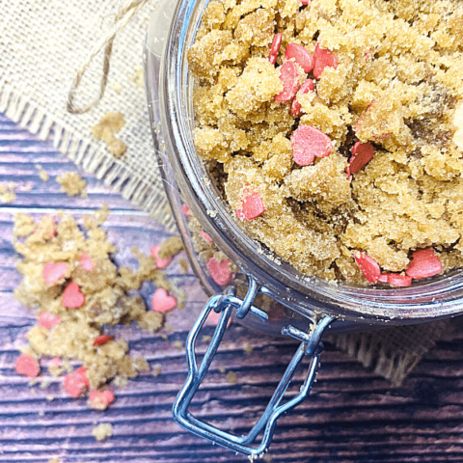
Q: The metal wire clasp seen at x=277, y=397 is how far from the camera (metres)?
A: The depth is 0.174m.
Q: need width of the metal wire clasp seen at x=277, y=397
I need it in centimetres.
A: 3.3cm, roughly.
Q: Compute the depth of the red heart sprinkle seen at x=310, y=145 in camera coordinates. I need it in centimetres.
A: Looks like 15.3cm.
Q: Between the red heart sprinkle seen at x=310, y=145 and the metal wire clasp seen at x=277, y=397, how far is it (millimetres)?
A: 68mm
